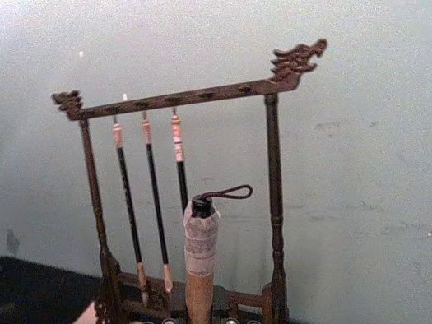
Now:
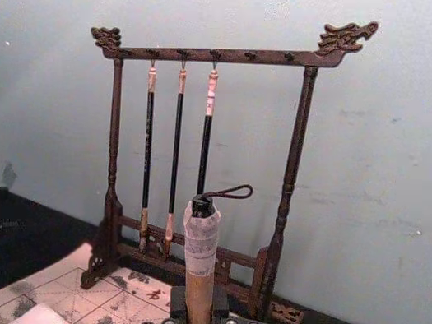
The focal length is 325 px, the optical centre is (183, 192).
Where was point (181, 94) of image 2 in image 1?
[148, 144]
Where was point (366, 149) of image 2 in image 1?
[352, 157]
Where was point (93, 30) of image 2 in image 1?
[54, 96]
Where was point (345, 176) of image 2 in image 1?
[337, 188]
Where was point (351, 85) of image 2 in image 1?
[321, 96]
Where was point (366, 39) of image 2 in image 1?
[319, 56]
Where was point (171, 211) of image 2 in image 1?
[166, 262]
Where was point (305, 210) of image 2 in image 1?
[305, 229]
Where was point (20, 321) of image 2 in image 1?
out of view
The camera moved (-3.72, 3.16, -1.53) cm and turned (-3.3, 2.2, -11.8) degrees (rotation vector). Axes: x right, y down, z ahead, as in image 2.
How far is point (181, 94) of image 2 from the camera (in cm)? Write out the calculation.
In image 1: (148, 144)
Lens distortion: small
With the camera's turn undone = (148, 144) rotated by (3.3, -2.2, 11.8) degrees = (148, 117)
Disparity in x = 148 − 181 = -33 px
Pixels from centre = 148 − 183 = -35 px
Depth = (focal length × move right − pixels from centre × move ahead) ÷ disparity = (325 × (-3.72) − (-35) × (-1.53)) ÷ (-33) = (-1209 − 53.55) ÷ (-33) = -1262.55 ÷ (-33) = 38.3 cm
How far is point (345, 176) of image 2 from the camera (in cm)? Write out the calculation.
In image 1: (337, 188)
Lens distortion: small
With the camera's turn undone = (337, 188) rotated by (3.3, -2.2, 11.8) degrees = (322, 199)
Disparity in x = 322 − 345 = -23 px
Pixels from centre = 322 − 183 = 139 px
Depth = (focal length × move right − pixels from centre × move ahead) ÷ disparity = (325 × (-3.72) − 139 × (-1.53)) ÷ (-23) = (-1209 − (-212.67)) ÷ (-23) = -996.33 ÷ (-23) = 43.3 cm
